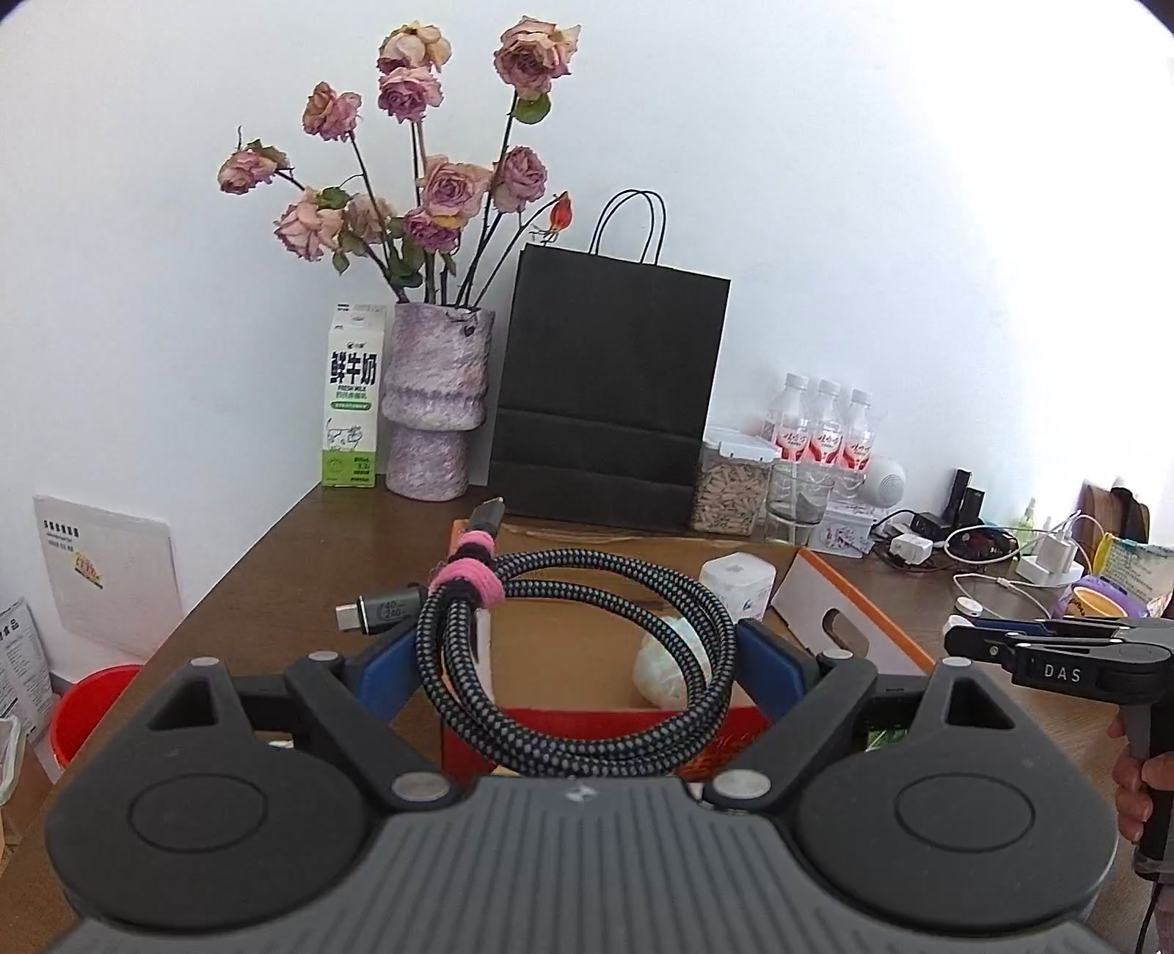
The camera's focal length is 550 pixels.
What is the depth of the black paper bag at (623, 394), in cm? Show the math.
Physical size ≈ 24.6 cm
Opposite edges: (502, 375), (706, 408)
Size in pixels = √((706 − 502)² + (408 − 375)²) = 207 px
Distance = focal length × physical size / size in pixels = 550 × 24.6 / 207 = 65.4 cm
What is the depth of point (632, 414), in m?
0.65
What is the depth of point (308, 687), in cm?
7.9
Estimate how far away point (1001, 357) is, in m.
0.78
